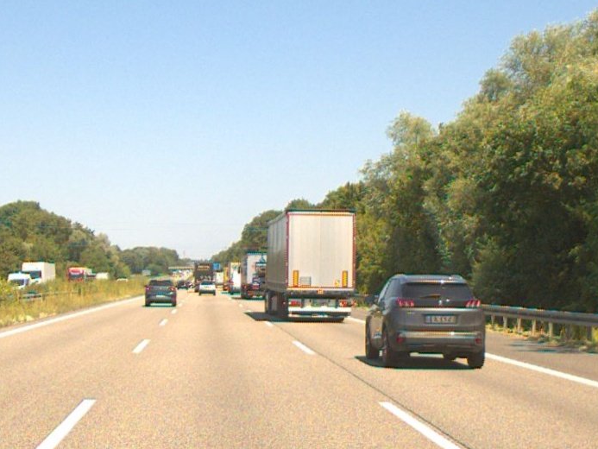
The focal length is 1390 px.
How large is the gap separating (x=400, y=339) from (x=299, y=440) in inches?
441

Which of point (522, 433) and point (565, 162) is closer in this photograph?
point (522, 433)

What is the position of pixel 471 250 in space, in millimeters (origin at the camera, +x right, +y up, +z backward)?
(7634, -1124, -62327)

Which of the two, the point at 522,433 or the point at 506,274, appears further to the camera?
the point at 506,274

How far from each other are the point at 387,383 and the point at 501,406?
3682 millimetres

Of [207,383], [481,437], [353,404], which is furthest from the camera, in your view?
[207,383]

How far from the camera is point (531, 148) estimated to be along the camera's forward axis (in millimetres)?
50408

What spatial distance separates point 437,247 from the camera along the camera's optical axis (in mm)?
77615

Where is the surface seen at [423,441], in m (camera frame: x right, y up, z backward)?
(1.17, -1.97, -13.26)

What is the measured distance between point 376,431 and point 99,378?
7.68 metres

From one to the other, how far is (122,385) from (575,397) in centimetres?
634

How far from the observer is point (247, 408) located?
16.4 m

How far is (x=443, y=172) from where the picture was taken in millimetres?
73211

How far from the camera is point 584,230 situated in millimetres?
53210

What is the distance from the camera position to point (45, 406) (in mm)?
16486

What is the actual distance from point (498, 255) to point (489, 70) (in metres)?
20.2

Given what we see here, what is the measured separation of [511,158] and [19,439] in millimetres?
39817

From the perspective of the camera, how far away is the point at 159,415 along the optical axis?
50.9 feet

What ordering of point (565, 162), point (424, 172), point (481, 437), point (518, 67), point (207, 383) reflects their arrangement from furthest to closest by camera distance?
1. point (424, 172)
2. point (518, 67)
3. point (565, 162)
4. point (207, 383)
5. point (481, 437)

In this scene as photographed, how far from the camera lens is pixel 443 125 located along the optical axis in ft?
256

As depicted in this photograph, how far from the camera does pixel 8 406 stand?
1646 cm

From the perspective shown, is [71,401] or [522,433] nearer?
[522,433]

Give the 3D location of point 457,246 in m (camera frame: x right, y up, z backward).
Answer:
(8.00, -1.08, -70.88)
